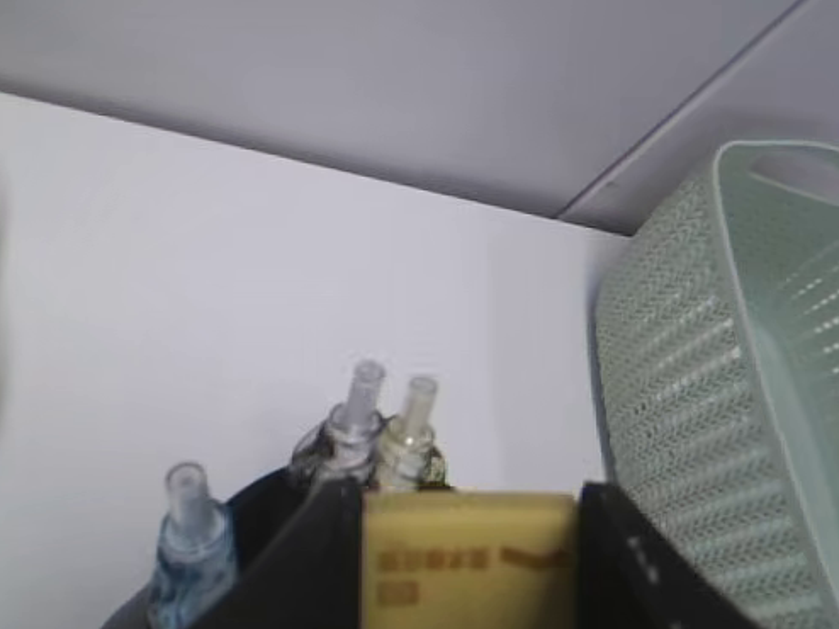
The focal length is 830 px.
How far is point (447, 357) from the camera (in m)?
0.318
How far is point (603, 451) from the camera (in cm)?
33.8
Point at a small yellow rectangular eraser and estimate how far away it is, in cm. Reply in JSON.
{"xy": [467, 572], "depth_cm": 10.1}
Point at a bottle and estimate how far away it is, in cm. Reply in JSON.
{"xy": [196, 575], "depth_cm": 11.9}
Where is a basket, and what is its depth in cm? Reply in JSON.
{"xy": [795, 359], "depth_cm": 42.6}
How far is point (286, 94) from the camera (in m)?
0.308
